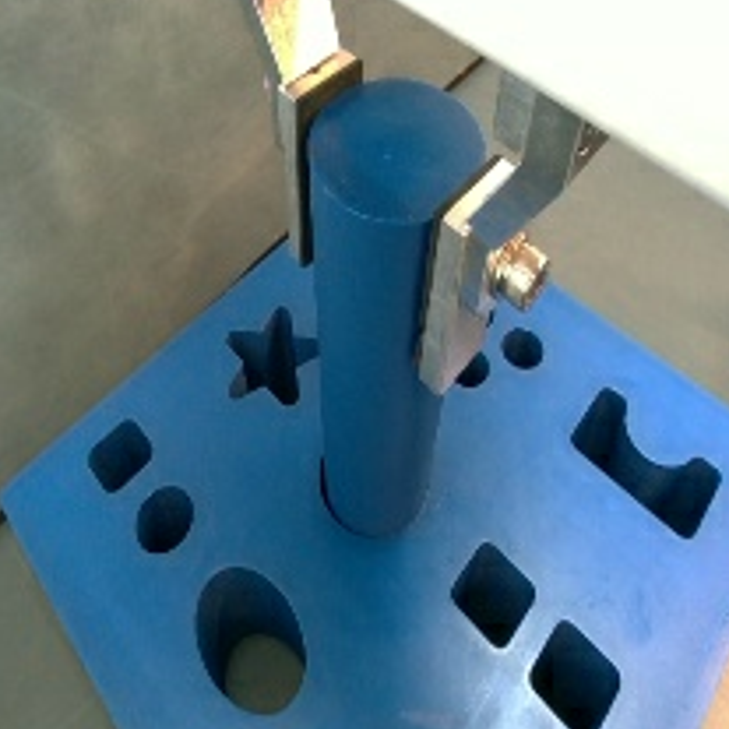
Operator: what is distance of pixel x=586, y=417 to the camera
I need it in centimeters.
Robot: 24 centimeters
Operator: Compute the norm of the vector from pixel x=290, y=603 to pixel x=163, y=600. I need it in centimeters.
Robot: 5 centimeters
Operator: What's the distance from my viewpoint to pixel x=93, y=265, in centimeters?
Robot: 29 centimeters
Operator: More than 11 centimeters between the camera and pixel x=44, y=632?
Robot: yes
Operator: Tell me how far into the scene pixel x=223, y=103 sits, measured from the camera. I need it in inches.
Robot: 13 inches
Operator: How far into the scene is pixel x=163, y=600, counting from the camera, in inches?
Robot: 8 inches
